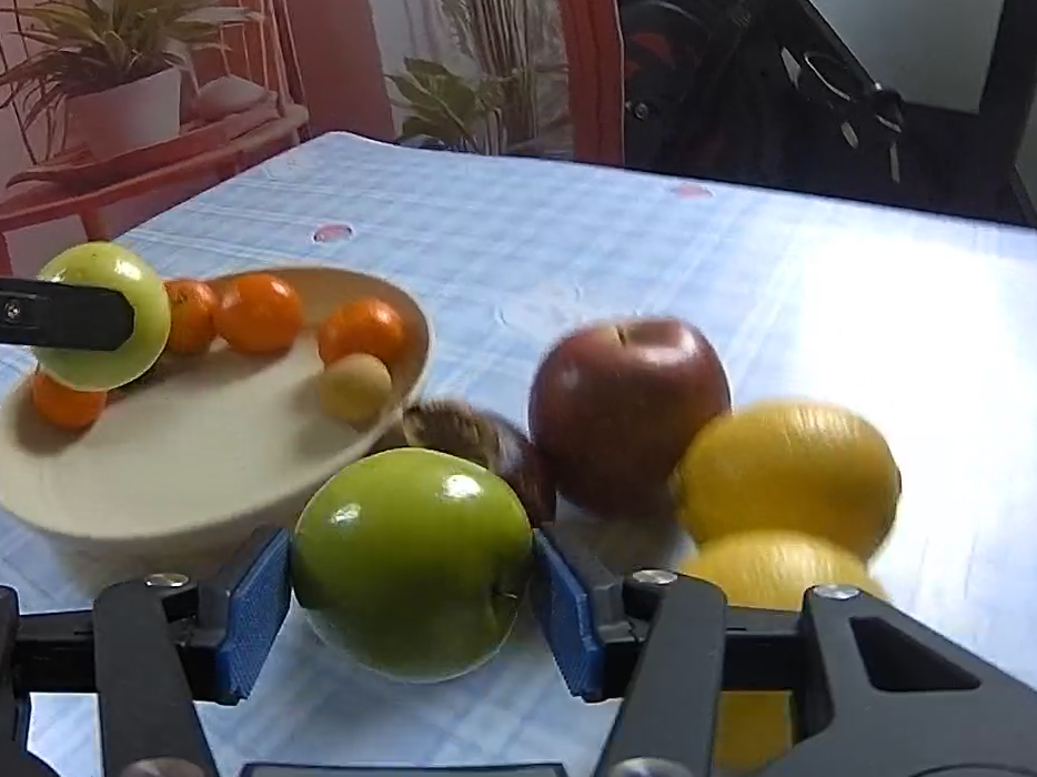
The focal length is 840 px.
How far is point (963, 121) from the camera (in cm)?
76.1
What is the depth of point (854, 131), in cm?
74.9
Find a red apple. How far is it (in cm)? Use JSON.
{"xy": [626, 414], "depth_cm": 23.2}
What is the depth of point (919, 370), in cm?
28.5
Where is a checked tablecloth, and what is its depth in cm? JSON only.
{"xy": [966, 382], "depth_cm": 27.0}
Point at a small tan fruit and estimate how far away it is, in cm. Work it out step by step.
Position in the image: (356, 387)
Endpoints: (322, 406), (391, 377)
Size in the image = sqrt((391 - 322)**2 + (406 - 377)**2) = 75 px
Physical size ~ 2.9 cm
Distance from the camera = focal length * physical size / size in the image = 840 * 2.9 / 75 = 32.5 cm
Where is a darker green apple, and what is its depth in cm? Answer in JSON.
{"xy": [413, 562], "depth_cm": 11.8}
